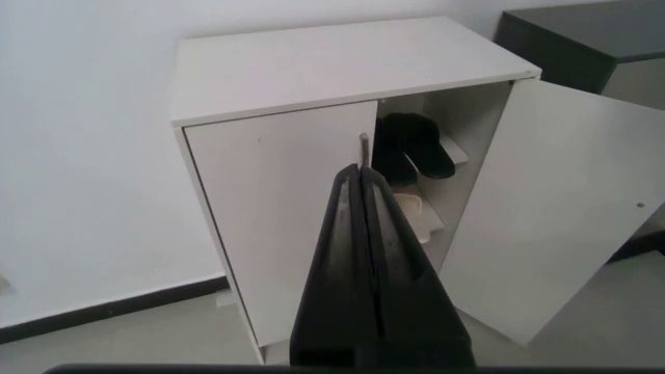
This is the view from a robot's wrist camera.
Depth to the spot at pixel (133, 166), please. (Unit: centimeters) It's 70.1 centimeters away.
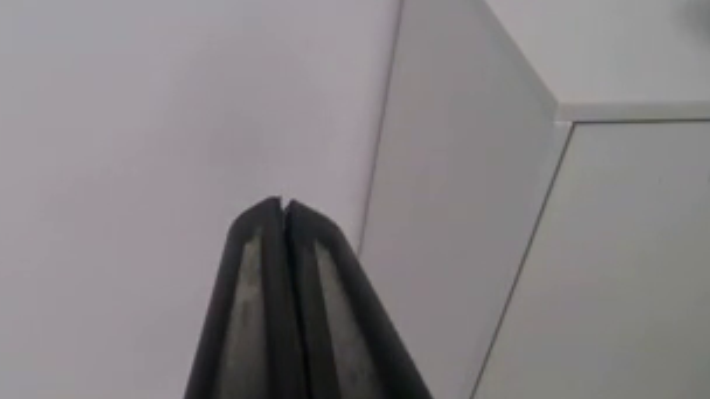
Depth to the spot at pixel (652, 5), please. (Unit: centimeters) It's 44.7 centimeters away.
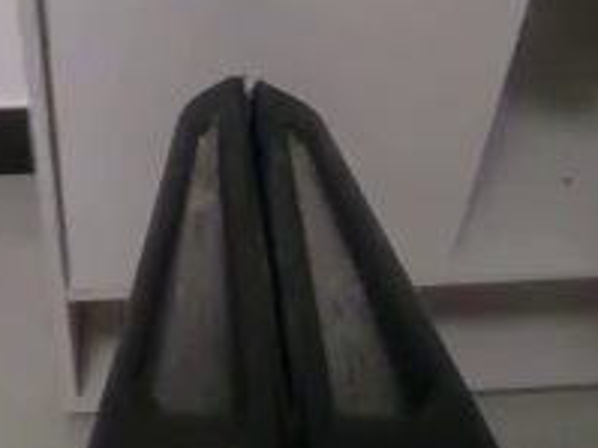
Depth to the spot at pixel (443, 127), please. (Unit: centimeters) It's 55.2 centimeters away.
